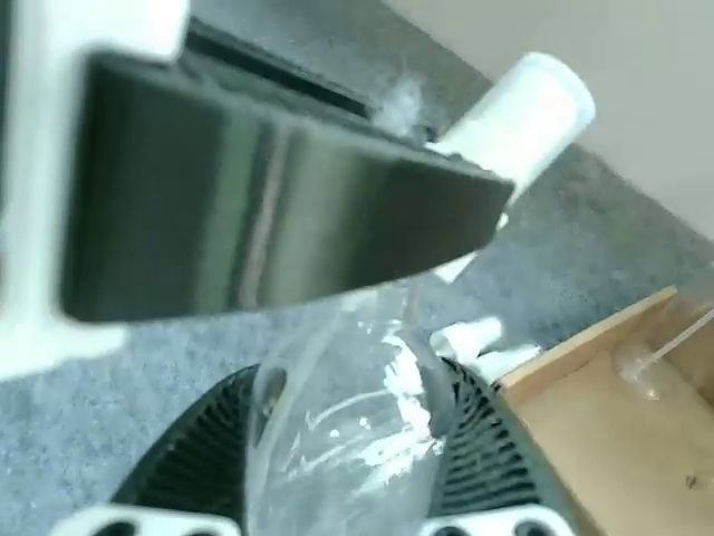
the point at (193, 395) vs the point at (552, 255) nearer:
point at (193, 395)
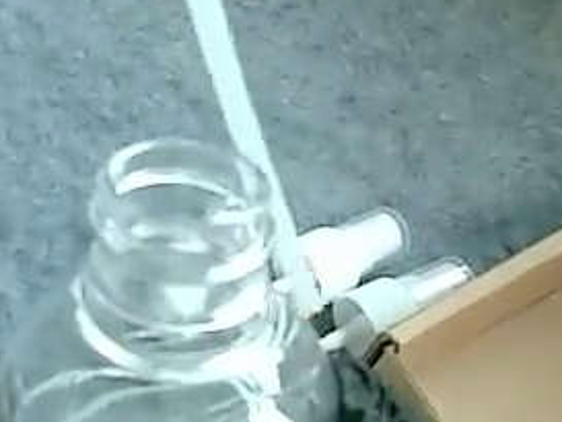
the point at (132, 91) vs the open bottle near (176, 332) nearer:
open bottle near (176, 332)
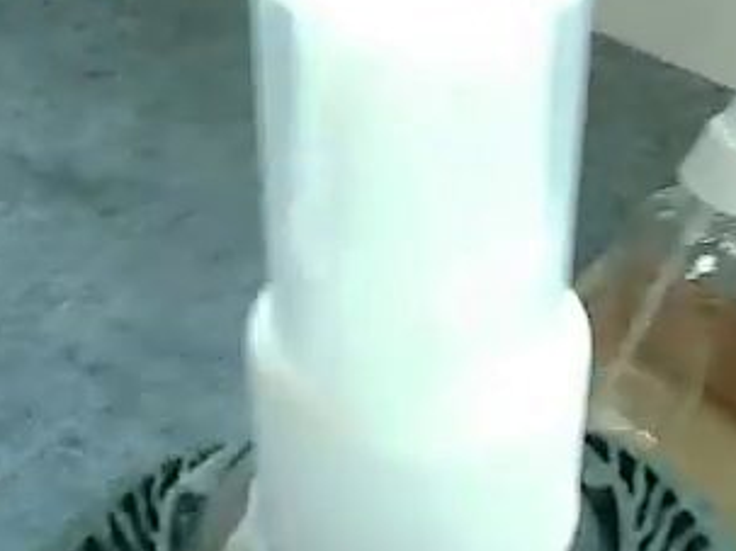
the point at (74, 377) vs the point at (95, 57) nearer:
point at (74, 377)
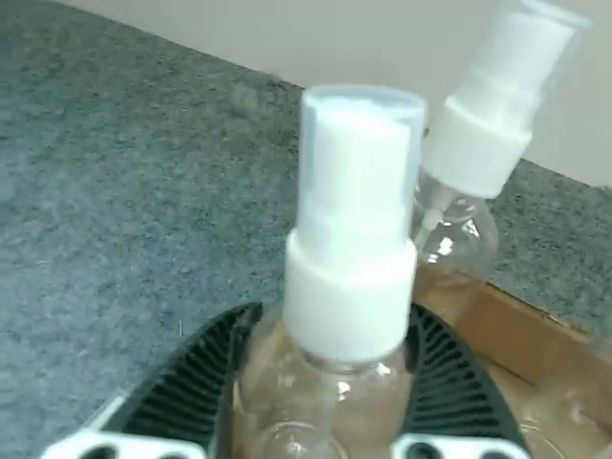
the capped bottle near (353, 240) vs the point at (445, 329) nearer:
capped bottle near (353, 240)
